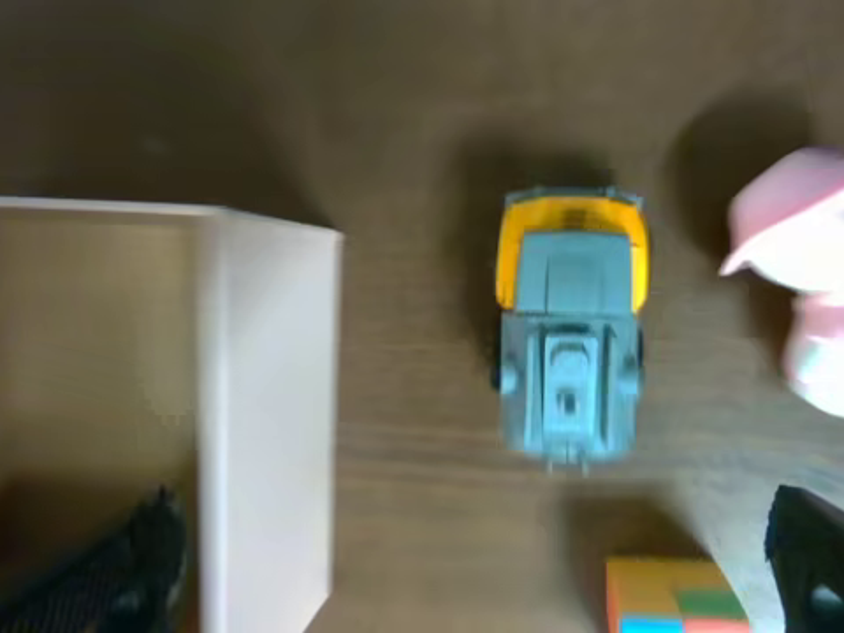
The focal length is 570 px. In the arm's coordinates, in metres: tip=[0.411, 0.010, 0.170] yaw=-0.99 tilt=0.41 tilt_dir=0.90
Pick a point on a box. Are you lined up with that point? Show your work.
Box: at (122, 324)
Going straight down, the gripper lands at: (506, 397)
Error right in the image ≈ -0.202 m
Error up in the image ≈ 0.021 m
Image right, in the arm's axes = (cos(yaw), sin(yaw)) = (cos(-0.99), sin(-0.99)) = (0.549, -0.836)
Image up, in the arm's axes = (-sin(yaw), cos(yaw)) = (0.836, 0.549)
Move = error right × image right + error up × image up = -0.202 × (0.549, -0.836) + 0.021 × (0.836, 0.549) = (-0.093, 0.180) m
Target = tip + move = (0.411, 0.010) + (-0.093, 0.180) = (0.318, 0.190) m
Length of the move = √((-0.093)² + 0.180²) = 0.203 m
Lined up (within 0.02 m)? 0.203 ≥ 0.02, so no
